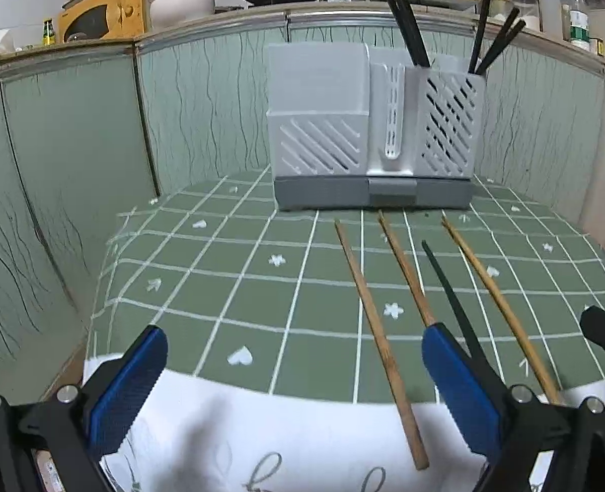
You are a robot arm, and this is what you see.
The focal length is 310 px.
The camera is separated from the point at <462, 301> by 21.4cm.
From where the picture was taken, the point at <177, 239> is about 29.9cm away.
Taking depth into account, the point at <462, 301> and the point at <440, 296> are 1.9cm apart.
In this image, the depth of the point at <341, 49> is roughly 26.4cm.
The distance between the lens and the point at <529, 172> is 63.5cm.
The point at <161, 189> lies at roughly 89.5cm from the camera.
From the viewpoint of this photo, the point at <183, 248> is 28.5cm away.
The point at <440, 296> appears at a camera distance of 21.9cm.
